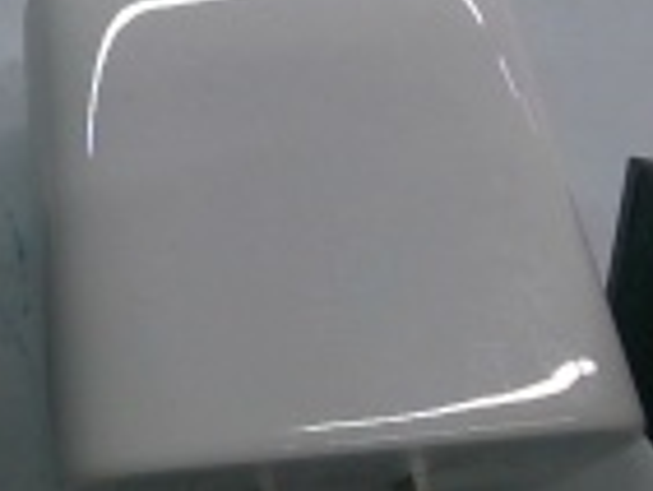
[INFO] lens-to-point (636, 257) distance: 0.09 metres
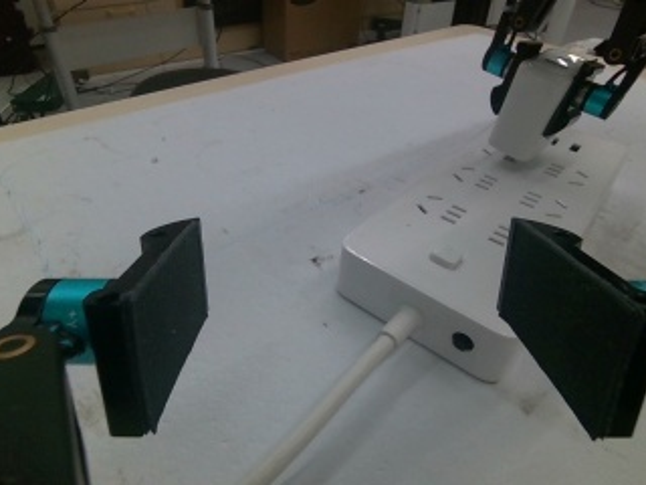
[INFO] lens-to-point (489, 235) distance: 0.21 metres
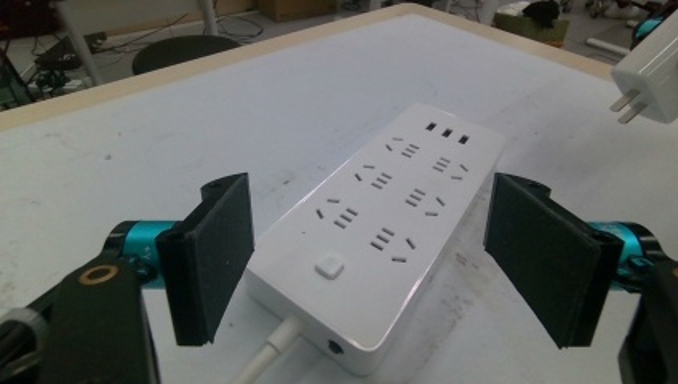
[INFO] lens-to-point (15, 120) distance: 0.31 metres
